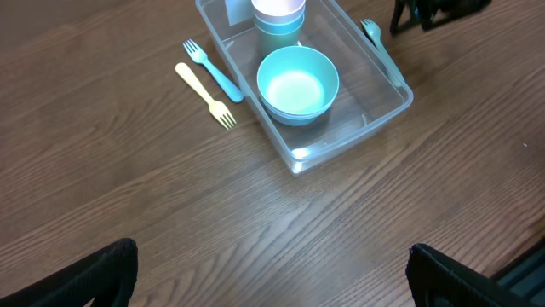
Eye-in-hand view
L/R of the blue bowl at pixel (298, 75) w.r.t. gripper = Right
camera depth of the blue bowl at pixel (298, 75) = 0.456 m
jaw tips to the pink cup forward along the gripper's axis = 0.351 m
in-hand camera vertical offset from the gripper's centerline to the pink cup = 0.076 m up
